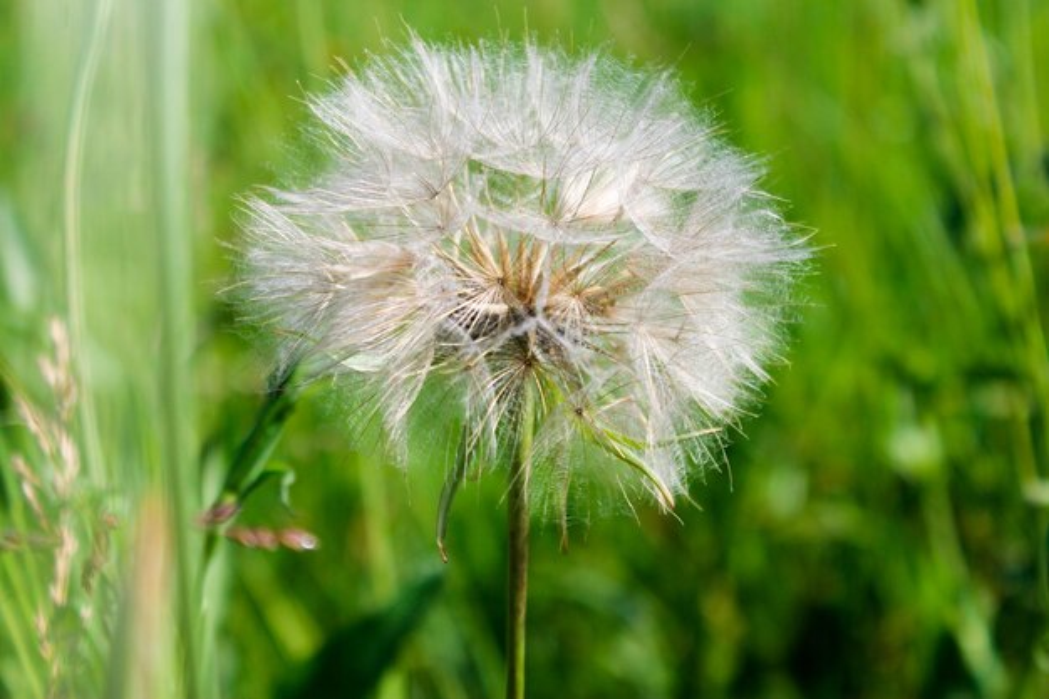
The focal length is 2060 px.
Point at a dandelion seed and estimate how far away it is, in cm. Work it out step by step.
Location: (530, 262)
Opposite edges: (248, 201), (771, 347)
Size in pixels = sqrt((771 - 248)^2 + (347 - 201)^2) = 543 px
Actual size: about 8.0 cm
Depth = focal length * actual size / size in pixels = 2060 * 8.0 / 543 = 30.3 cm
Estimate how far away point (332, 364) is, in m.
0.290
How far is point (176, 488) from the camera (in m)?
0.196
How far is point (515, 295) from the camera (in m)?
0.299
